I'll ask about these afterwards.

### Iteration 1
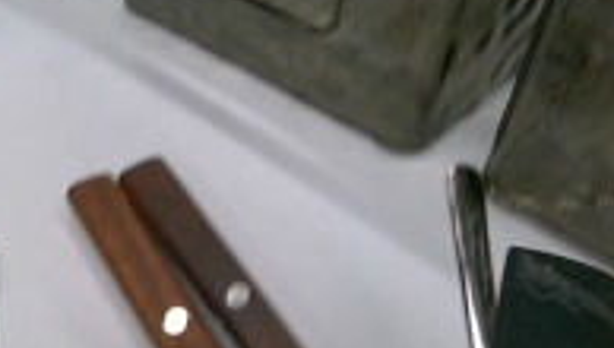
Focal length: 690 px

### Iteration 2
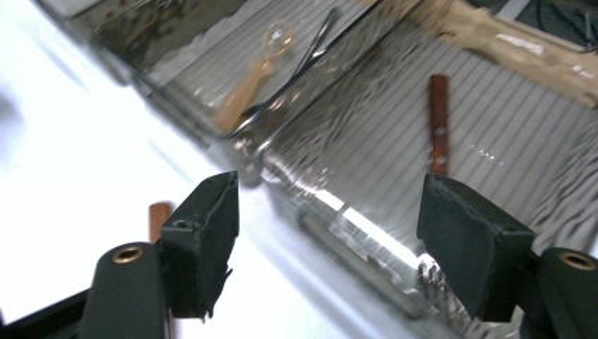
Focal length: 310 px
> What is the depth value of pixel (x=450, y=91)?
10.8 in.
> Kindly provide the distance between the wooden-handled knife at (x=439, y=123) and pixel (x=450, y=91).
1.8 in.
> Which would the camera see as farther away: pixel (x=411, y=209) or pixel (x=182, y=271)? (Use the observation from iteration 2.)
Pixel (x=411, y=209).
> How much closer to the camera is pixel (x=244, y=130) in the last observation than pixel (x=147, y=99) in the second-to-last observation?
2.6 in.
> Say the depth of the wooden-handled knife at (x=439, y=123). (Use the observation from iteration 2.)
9.9 in.
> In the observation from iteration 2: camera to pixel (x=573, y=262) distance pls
2.5 in.
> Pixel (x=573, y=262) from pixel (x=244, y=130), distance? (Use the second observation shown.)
6.1 in.
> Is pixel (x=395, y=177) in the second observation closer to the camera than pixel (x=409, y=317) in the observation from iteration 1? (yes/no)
No.
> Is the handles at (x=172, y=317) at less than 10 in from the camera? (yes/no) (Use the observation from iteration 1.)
Yes.
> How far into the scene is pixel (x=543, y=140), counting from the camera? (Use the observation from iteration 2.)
9.6 in.
